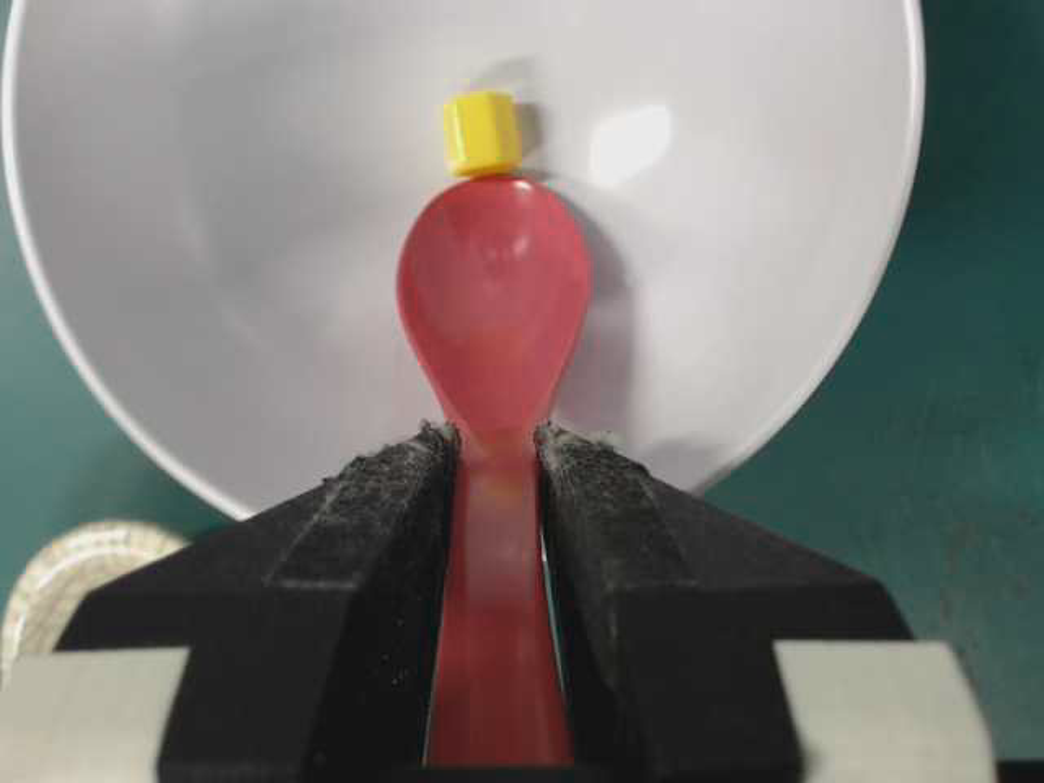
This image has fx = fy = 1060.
1. Width of the yellow hexagonal prism block at pixel x=483, y=131 please.
Around 0.016 metres, I'd say.
2. What's the depth to the yellow hexagonal prism block at pixel x=483, y=131?
Looks like 0.207 metres.
